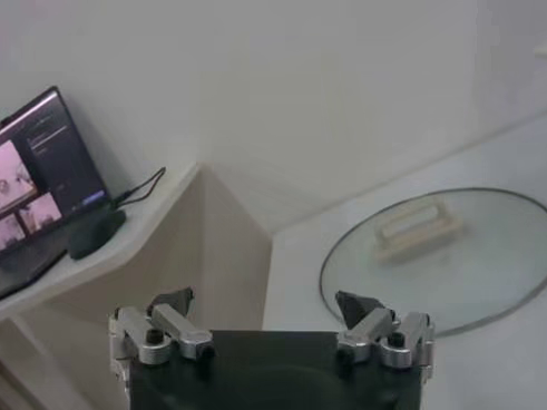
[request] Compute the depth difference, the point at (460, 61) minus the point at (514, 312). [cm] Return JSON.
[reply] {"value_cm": 25.9}
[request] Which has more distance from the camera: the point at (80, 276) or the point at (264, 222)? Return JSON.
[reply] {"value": "point at (264, 222)"}
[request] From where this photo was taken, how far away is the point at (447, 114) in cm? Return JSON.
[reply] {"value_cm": 63.8}
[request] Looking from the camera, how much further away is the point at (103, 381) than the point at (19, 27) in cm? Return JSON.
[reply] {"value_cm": 35.7}
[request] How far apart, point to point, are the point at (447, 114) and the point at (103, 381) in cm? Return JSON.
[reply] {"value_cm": 105.0}
